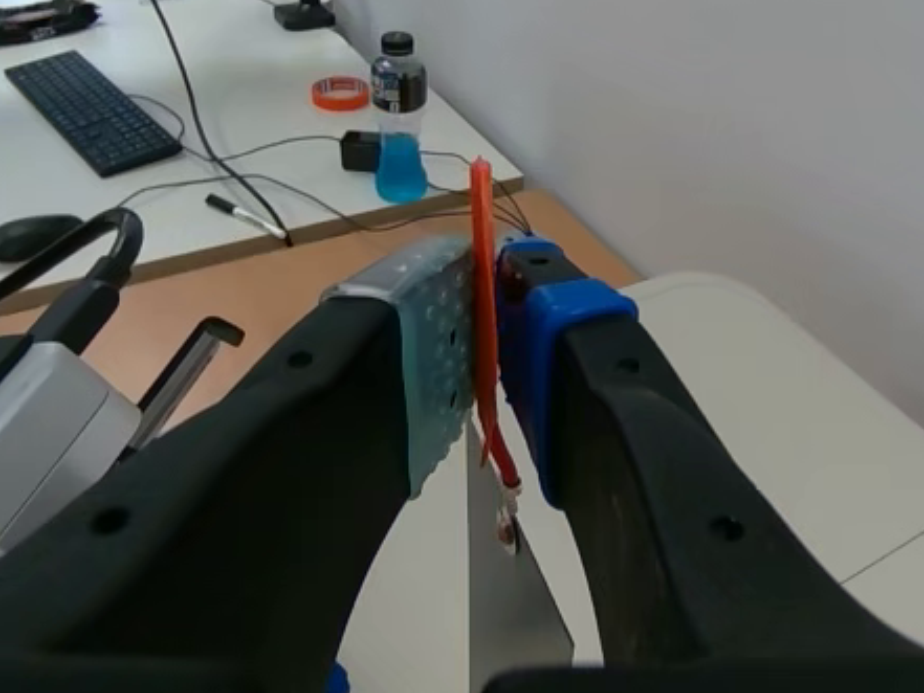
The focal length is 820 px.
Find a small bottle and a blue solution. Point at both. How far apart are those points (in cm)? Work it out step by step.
Small bottle: at (399, 82), depth ≈ 98.7 cm
Blue solution: at (399, 181), depth ≈ 108.4 cm
Offset across the image ≈ 11.2 cm
Depth offset = 108.4 − 98.7 = 9.7 cm
Total distance = √(offset across the image² + depth offset²) = √(11.2² + 9.7²) = 14.8 cm
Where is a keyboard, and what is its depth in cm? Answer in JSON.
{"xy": [110, 130], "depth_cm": 113.0}
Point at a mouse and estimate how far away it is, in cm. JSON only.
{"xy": [13, 243], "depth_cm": 90.6}
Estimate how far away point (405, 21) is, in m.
1.424
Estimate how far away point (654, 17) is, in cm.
88.2
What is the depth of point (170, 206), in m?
1.024
